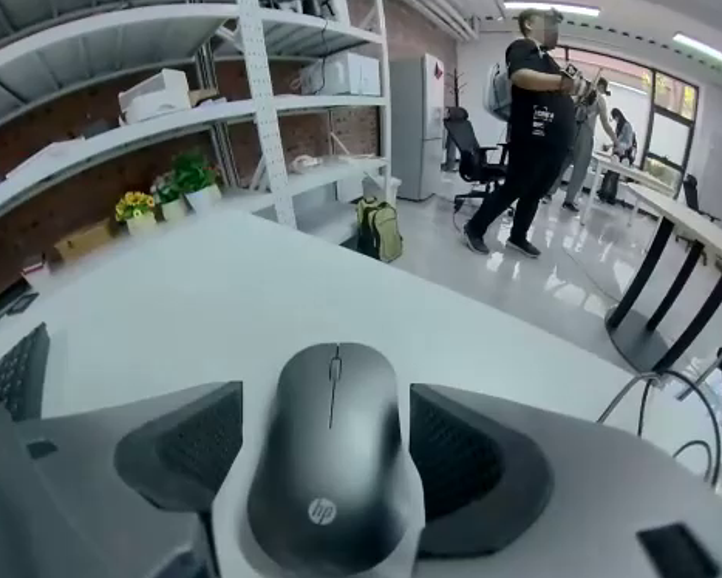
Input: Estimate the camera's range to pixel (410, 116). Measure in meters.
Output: Estimated at 1.925 meters.
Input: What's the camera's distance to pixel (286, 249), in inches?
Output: The depth is 10.2 inches.
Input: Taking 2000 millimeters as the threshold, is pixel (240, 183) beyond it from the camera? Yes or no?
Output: No
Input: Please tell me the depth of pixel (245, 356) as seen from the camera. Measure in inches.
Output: 5.8 inches.
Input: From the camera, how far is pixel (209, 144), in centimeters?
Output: Around 108.5 centimeters.
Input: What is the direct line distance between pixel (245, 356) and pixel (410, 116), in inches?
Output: Estimated: 99.3 inches.
